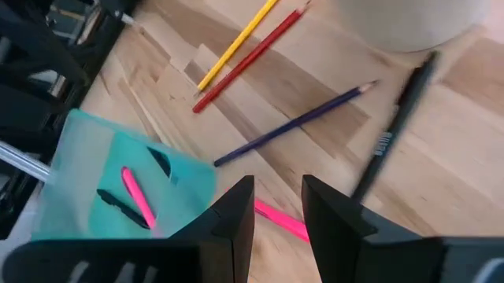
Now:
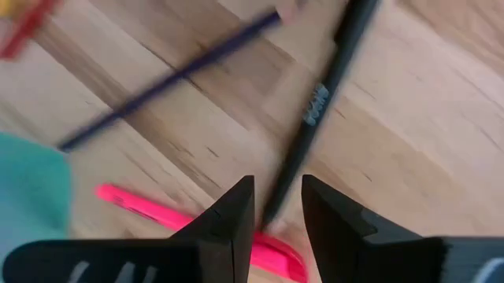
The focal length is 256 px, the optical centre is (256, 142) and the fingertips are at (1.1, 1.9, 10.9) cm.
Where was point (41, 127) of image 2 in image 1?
[205, 152]
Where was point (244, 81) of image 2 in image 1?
[335, 129]
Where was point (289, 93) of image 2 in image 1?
[366, 137]
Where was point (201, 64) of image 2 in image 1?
[308, 117]
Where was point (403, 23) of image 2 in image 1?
[448, 96]
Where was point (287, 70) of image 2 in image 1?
[364, 122]
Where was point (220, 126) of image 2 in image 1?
[318, 157]
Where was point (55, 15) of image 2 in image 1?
[227, 90]
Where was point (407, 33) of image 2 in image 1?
[450, 102]
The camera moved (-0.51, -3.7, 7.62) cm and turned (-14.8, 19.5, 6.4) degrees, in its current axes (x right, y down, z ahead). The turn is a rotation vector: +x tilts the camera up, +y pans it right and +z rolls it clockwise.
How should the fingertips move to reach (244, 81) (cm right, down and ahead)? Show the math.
Match in image 1: (335, 129)
Lens distortion: small
Corrected for the turn = (335, 129) rotated by (14.8, -19.5, -6.4) degrees = (241, 58)
Parallax in y = 58 - 81 = -23 px
Pixels from centre = 58 - 142 = -84 px
Depth = (focal length · move down - pixels from centre · move ahead) / parallax = (256 · (-3.7) - (-84) · 7.62) / (-23) = (-947.2 - (-640.08)) / (-23) = -307.12 / (-23) = 13.4 cm
Right of the camera = (x - centre x) · depth / focal length = (244 - 256) · 13.4 / 256 = -0.6 cm
Down from the camera = (y - centre y) · depth / focal length = (81 - 142) · 13.4 / 256 = -3.2 cm
Offset = (right, down, depth) - fingertips = (-0.6, -3.2, 13.4) - (1.1, 1.9, 10.9) = (-1.7, -5.1, 2.5) cm
Between the fingers? no
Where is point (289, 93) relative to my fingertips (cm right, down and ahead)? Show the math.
Match in image 1: (366, 137)
Lens distortion: small
Corrected for the turn = (366, 137) rotated by (14.8, -19.5, -6.4) degrees = (270, 64)
Parallax in y = 64 - 93 = -29 px
Pixels from centre = 64 - 142 = -78 px
Depth = (focal length · move down - pixels from centre · move ahead) / parallax = (256 · (-3.7) - (-78) · 7.62) / (-29) = (-947.2 - (-594.36)) / (-29) = -352.84 / (-29) = 12.2 cm
Right of the camera = (x - centre x) · depth / focal length = (289 - 256) · 12.2 / 256 = 1.6 cm
Down from the camera = (y - centre y) · depth / focal length = (93 - 142) · 12.2 / 256 = -2.3 cm
Offset = (right, down, depth) - fingertips = (1.6, -2.3, 12.2) - (1.1, 1.9, 10.9) = (0.5, -4.2, 1.3) cm
Between the fingers? no
